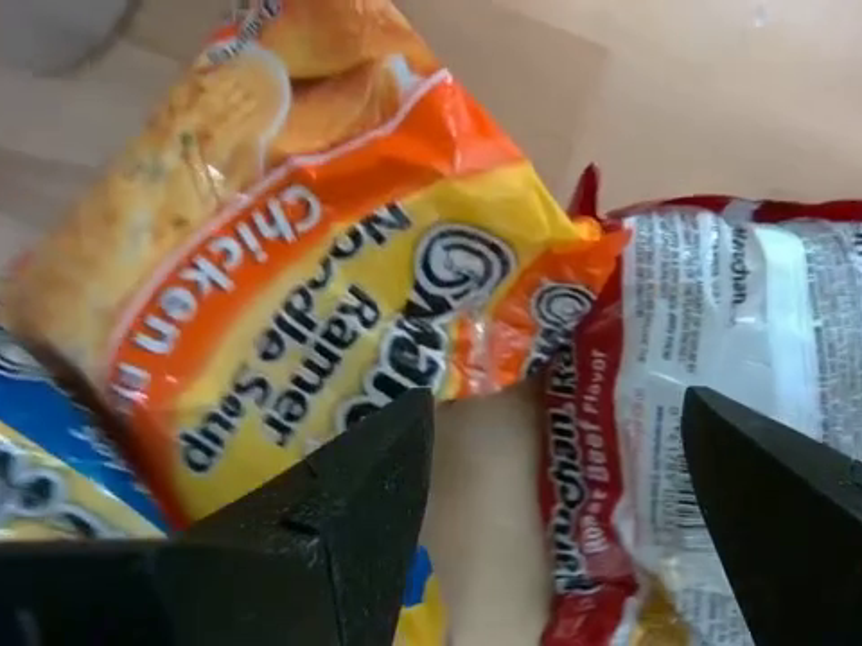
In the camera's view, should the gripper head right or left to get from the dark red packet near (791, 379) to the orange packet near (297, 296)?
[1] right
[2] left
-> [2]
Suppose a detector swapped the horizontal pixel positions of the orange packet near (297, 296) and the dark red packet near (791, 379), with x growing rightward. Would the x-value it gives the orange packet near (297, 296) be too small or too large?
[1] too large
[2] too small
-> [1]
If something struck the blue packet near (18, 474) on its right as seen in the photo, would the blue packet near (18, 474) move toward the middle or the edge of the frame?
[1] the edge
[2] the middle
-> [1]
